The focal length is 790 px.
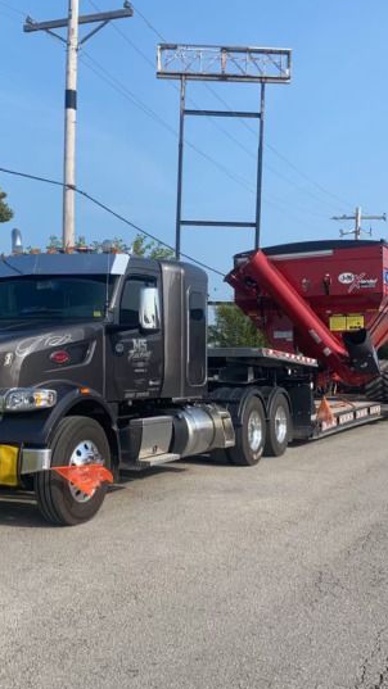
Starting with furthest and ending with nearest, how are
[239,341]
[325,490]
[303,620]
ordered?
[239,341]
[325,490]
[303,620]

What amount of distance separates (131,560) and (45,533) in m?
1.19

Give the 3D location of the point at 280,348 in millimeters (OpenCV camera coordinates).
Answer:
(1714, 77, 15672)

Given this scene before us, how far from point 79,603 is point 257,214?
60.0 feet

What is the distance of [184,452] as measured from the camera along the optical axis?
940 cm

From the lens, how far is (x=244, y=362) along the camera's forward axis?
12.2 meters

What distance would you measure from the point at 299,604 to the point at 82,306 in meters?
4.36

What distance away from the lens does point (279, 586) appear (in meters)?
5.40

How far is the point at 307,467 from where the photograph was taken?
11.1 metres

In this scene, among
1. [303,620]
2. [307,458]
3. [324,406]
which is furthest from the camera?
[324,406]

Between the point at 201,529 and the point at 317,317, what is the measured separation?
9119 mm

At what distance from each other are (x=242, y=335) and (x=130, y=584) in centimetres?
2410

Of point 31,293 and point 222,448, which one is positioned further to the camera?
point 222,448

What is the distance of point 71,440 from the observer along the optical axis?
704 centimetres

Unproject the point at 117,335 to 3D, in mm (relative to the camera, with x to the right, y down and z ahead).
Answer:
(-815, -95, 8417)

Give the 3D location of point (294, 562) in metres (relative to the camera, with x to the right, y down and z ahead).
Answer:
(0.77, 1.66, 6.03)

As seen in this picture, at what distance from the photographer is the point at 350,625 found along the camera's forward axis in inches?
184

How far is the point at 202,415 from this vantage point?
1003 centimetres

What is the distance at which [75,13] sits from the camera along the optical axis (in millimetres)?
17359

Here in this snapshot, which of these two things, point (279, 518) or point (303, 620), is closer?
point (303, 620)

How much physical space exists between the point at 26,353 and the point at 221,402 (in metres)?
4.36

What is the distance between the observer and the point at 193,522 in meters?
7.34

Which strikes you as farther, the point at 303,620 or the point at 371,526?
the point at 371,526
